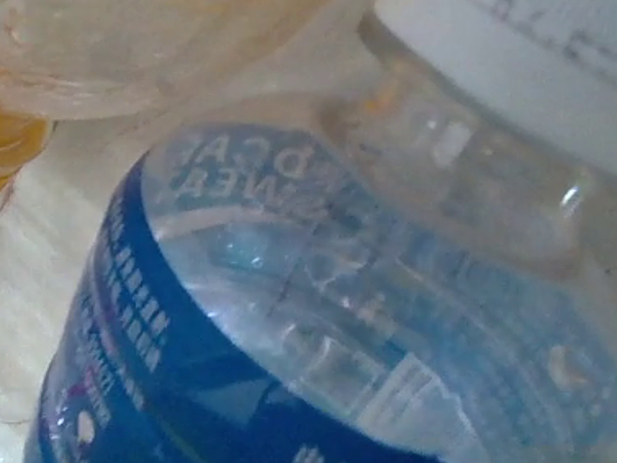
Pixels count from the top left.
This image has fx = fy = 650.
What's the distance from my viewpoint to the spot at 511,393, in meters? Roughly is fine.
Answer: 0.06
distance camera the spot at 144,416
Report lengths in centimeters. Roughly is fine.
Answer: 6
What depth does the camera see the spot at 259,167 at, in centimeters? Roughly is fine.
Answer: 7
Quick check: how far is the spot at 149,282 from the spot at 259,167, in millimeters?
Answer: 18
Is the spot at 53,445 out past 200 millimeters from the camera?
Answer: no
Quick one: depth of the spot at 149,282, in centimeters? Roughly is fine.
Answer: 6
